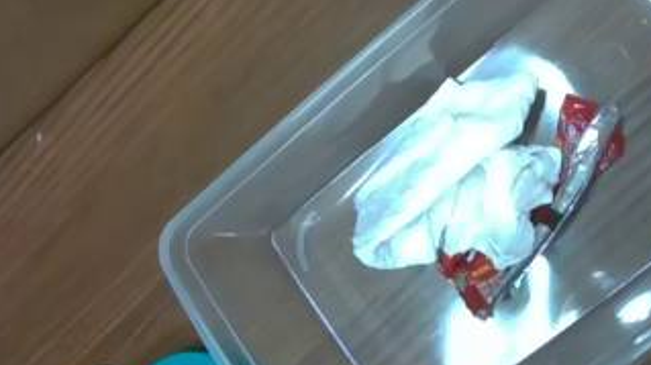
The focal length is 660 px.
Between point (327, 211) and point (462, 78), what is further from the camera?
point (327, 211)

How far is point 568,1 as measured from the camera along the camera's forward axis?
0.378m

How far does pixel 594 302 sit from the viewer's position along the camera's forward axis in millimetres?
367

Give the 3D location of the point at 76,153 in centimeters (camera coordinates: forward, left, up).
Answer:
(51.2, 17.4, 2.1)

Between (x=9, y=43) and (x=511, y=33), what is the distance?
310 mm

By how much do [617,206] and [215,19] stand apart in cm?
29.5

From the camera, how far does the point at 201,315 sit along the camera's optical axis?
35.2cm

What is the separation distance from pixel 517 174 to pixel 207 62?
0.767 feet

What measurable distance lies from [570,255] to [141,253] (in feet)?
0.955

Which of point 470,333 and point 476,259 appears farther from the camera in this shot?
point 470,333

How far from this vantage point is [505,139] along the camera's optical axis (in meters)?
0.358

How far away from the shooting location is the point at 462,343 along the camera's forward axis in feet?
1.304

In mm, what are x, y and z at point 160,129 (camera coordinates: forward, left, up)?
(487, 112, 37)

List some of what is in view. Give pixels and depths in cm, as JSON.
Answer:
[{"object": "crumpled white napkin", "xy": [433, 176], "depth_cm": 36.9}, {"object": "red snack wrapper", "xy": [584, 139], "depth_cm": 34.7}]

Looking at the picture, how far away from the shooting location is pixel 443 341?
40.2 cm

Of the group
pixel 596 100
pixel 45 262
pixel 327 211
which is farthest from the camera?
pixel 45 262

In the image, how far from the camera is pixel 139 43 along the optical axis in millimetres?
495

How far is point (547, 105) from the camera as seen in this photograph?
373 millimetres
